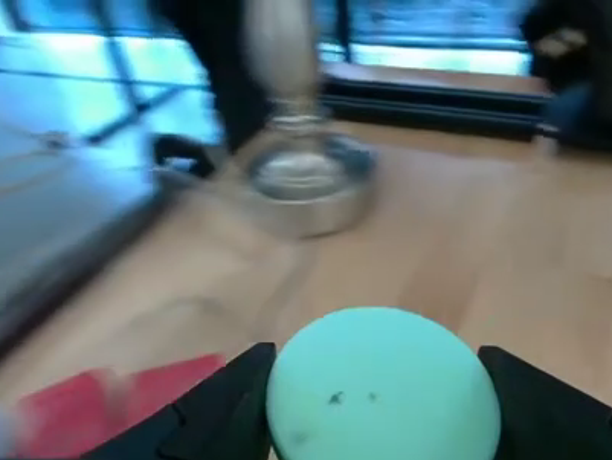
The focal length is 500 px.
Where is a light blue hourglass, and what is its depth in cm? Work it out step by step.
Location: (382, 410)
Edges: (270, 428), (499, 428)
Size in pixels = 499 − 270 = 229 px
Physical size ≈ 4.2 cm
Distance = focal length × physical size ÷ size in pixels = 500 × 4.2 ÷ 229 = 9.2 cm
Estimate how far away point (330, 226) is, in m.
0.425
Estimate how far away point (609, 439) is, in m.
0.065
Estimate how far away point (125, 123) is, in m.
2.803
